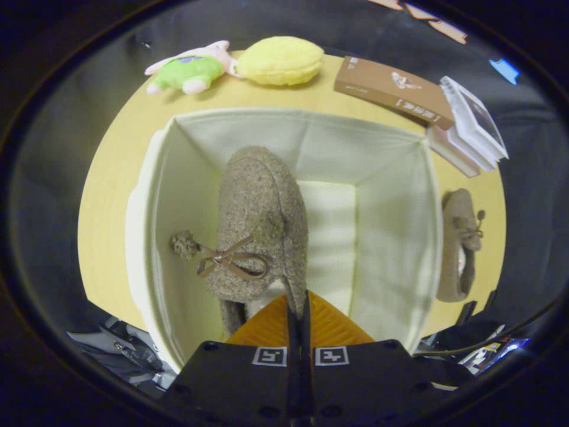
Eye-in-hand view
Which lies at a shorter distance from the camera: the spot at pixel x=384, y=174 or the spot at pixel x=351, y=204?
Of the spot at pixel x=384, y=174 and the spot at pixel x=351, y=204, the one in front from the camera's view is the spot at pixel x=384, y=174.

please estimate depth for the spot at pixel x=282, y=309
The spot at pixel x=282, y=309 lies at roughly 4.3 in from the camera.

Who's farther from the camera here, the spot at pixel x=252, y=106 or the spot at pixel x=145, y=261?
Given the spot at pixel x=252, y=106 and the spot at pixel x=145, y=261, the farther one from the lens is the spot at pixel x=252, y=106.

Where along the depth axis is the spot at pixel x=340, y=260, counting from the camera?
The spot at pixel x=340, y=260 sits 10.5 in from the camera.

